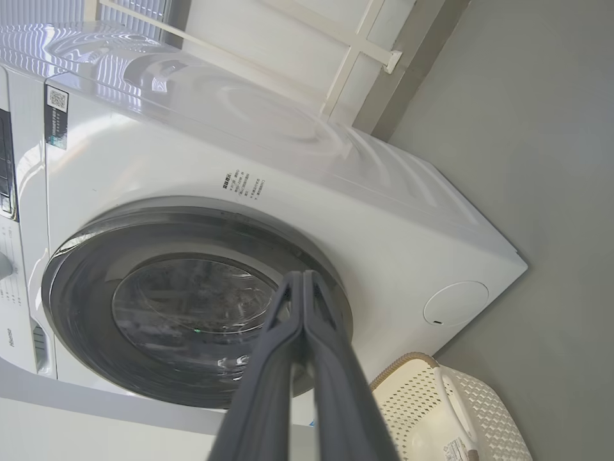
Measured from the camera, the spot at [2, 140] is 322 mm away.
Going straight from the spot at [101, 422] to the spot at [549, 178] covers 1837 mm.
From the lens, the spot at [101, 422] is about 1339 mm away.
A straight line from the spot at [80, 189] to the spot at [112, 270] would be 114 mm long.
